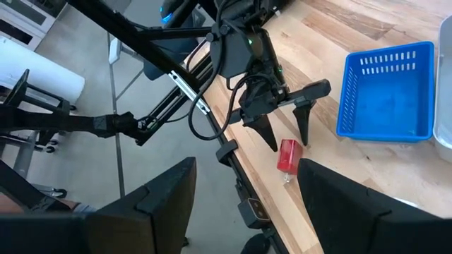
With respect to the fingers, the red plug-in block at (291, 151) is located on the right.
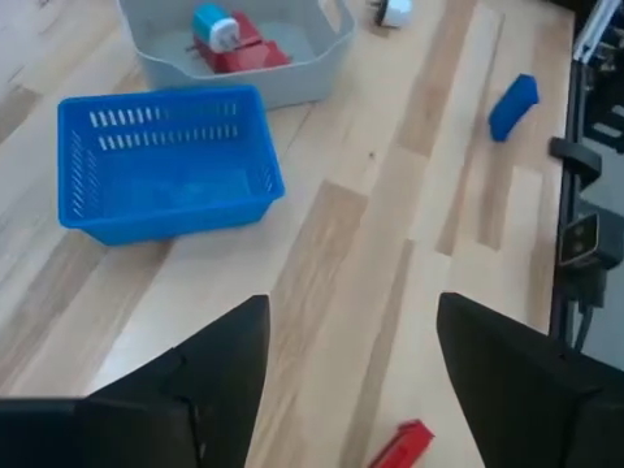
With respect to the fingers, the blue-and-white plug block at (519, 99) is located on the right.
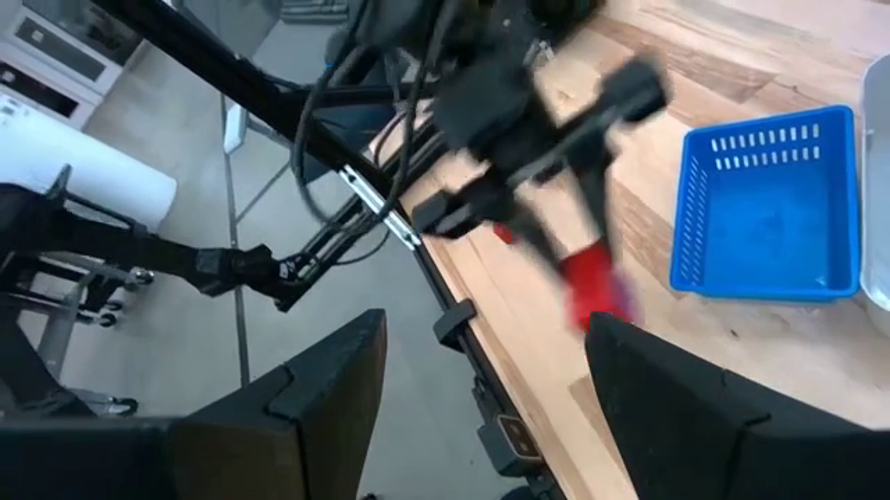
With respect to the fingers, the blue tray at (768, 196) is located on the right.
